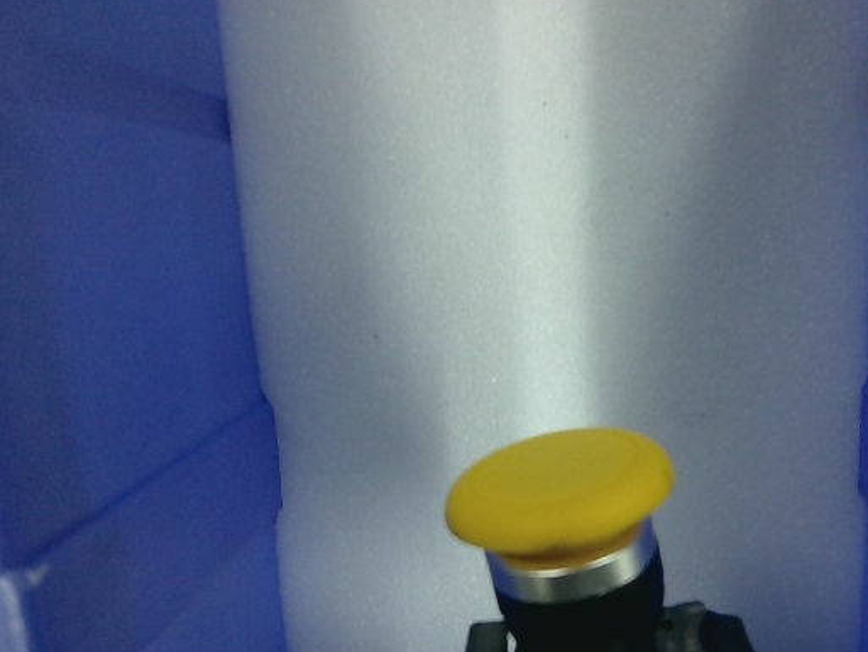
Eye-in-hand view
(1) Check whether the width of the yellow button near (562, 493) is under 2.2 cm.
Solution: No.
